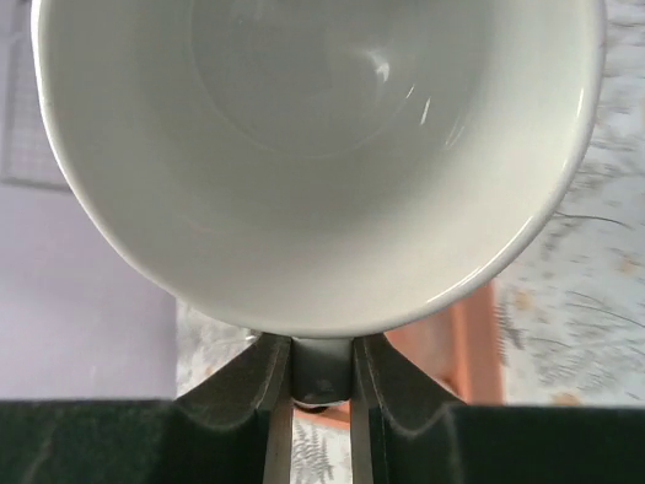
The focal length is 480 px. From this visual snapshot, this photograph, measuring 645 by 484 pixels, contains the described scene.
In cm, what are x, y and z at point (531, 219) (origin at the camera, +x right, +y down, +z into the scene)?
(3.7, -0.4, 8.5)

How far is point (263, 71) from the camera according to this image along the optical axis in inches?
5.27

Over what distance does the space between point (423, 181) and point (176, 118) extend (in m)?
0.06

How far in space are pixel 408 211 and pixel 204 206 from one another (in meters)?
0.05

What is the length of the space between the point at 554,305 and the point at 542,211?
0.29 m

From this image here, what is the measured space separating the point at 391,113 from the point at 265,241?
0.05 metres

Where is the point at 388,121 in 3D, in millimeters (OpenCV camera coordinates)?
(18, -33, 134)

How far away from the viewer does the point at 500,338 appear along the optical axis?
0.38 m

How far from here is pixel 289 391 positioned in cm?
8.7

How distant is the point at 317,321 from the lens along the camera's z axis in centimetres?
9.2

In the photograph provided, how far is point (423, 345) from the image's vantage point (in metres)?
0.36

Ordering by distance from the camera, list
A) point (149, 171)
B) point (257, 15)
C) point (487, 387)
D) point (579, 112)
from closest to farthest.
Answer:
point (579, 112) → point (149, 171) → point (257, 15) → point (487, 387)

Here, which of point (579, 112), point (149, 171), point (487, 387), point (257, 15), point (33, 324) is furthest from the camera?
point (33, 324)

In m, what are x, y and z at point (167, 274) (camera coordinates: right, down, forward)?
(-0.029, 0.006, 0.091)

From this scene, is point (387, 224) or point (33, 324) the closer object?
point (387, 224)

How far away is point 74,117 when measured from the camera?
8.9 cm

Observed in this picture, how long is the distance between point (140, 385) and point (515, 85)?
0.97 metres

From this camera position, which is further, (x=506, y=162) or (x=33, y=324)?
(x=33, y=324)

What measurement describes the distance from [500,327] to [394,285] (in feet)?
1.03

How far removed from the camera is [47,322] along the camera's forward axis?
33.89 inches

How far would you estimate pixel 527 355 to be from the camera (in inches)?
14.07

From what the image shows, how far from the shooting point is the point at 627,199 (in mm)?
310

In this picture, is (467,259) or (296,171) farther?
(296,171)
